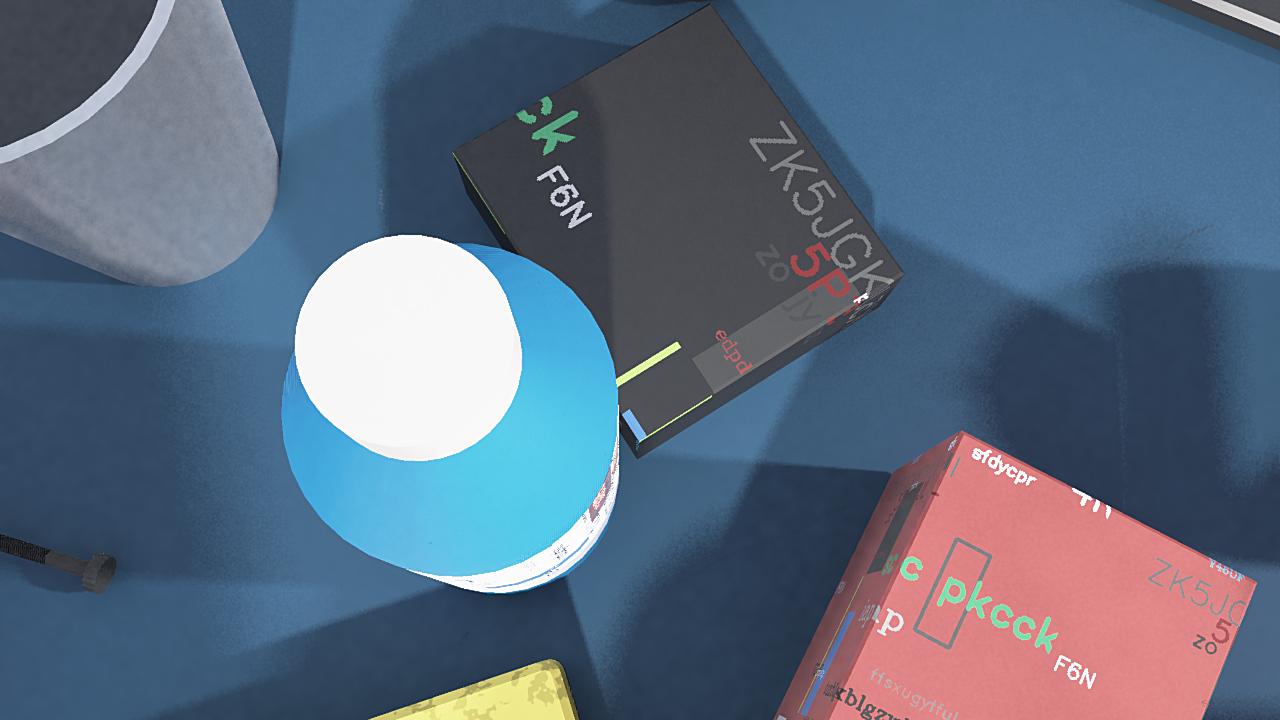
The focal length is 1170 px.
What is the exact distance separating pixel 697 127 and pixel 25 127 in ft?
0.563

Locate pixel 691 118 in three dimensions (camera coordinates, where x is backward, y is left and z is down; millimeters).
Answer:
(-293, -13, -60)

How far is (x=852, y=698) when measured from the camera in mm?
229

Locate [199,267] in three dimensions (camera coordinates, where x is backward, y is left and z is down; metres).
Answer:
(-0.303, 0.114, -0.024)

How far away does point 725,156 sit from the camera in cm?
29.1

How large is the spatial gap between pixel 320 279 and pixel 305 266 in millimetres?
159

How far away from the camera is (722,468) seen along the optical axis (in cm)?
30.3

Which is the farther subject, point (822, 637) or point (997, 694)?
point (822, 637)

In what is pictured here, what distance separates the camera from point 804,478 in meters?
0.303

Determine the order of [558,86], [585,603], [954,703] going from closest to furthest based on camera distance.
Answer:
1. [954,703]
2. [585,603]
3. [558,86]

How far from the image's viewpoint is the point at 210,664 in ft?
0.951

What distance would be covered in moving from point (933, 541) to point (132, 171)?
0.178 m

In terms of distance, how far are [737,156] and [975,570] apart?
0.382 feet

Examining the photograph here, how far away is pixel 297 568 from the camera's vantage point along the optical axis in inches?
11.64

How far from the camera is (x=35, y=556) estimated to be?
0.947 ft

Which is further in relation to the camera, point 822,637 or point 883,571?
point 822,637

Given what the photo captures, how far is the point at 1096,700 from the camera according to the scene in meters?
0.230
